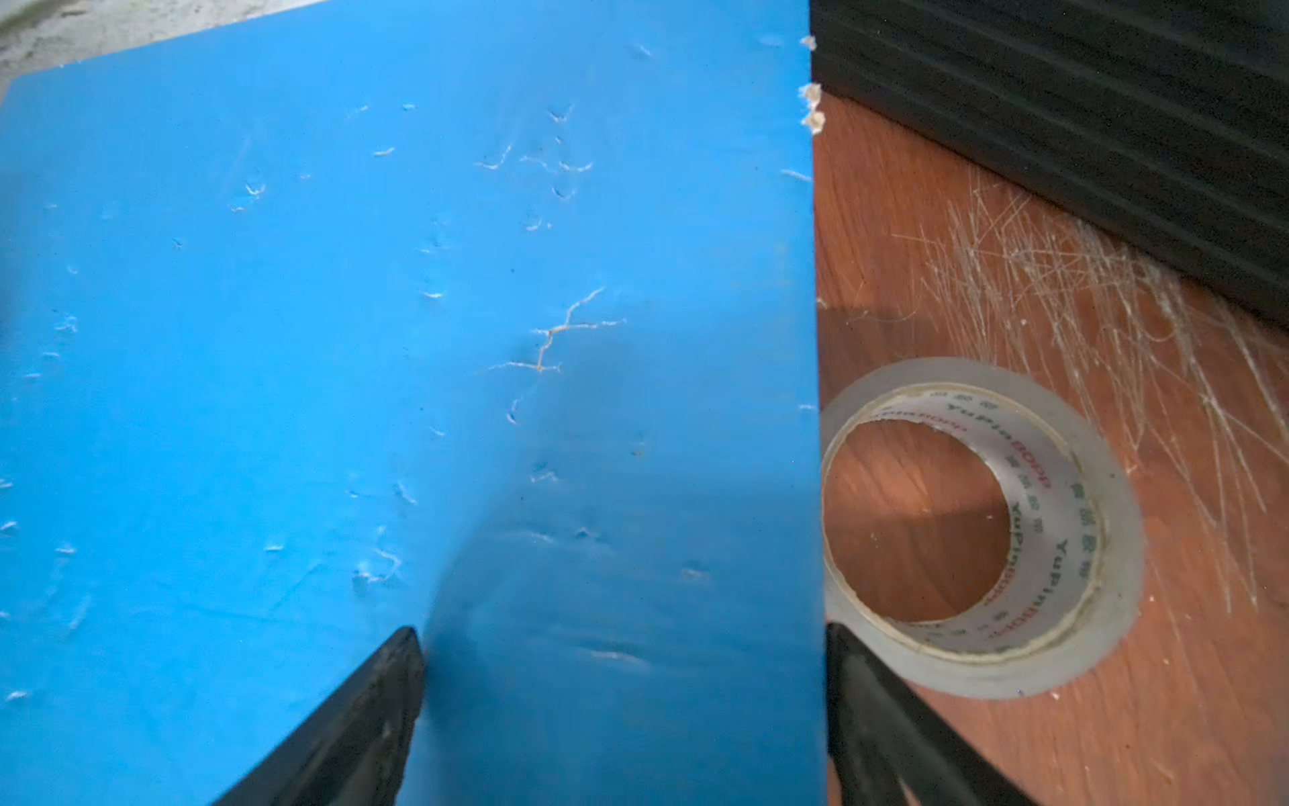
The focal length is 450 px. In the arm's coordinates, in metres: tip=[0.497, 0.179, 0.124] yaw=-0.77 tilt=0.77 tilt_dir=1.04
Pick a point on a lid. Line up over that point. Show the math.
Lid: at (348, 348)
Going straight down, the gripper lands at: (628, 656)
Gap right in the picture ≈ -0.072 m
Gap up in the picture ≈ 0.065 m
Picture right, in the arm's axes = (cos(yaw), sin(yaw)) = (cos(-0.77), sin(-0.77)) = (0.718, -0.696)
Picture up, in the arm's axes = (-sin(yaw), cos(yaw)) = (0.696, 0.718)
Move = gap right · picture right + gap up · picture up = -0.072 · (0.718, -0.696) + 0.065 · (0.696, 0.718) = (-0.006, 0.097) m
New position = tip + move = (0.497, 0.179) + (-0.006, 0.097) = (0.491, 0.276) m
Distance to move = √((-0.006)² + 0.097²) = 0.097 m
Lined up already (within 0.02 m)? 0.097 ≥ 0.02, so no
